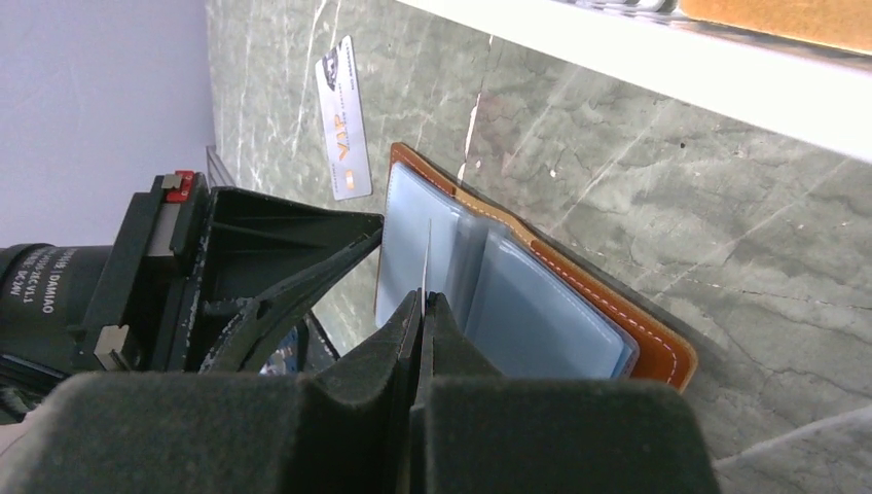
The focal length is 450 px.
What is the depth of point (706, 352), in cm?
11.2
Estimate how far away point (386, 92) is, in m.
0.22
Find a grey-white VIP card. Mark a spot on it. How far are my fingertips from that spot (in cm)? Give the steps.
Where the fingertips would meet: pixel (426, 301), depth ≈ 14.9 cm
Grey-white VIP card: pixel (334, 67), depth ≈ 25.7 cm
Ahead = object depth - fingertip depth = 25.7 - 14.9 = 10.8 cm
Right of the fingertips ≈ -5.7 cm
Down from the fingertips ≈ -12.1 cm
Straight-line distance = √(ahead² + right² + down²) = √(10.8² + (-5.7)² + (-12.1)²) = 17.2 cm
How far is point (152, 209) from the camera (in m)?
0.17
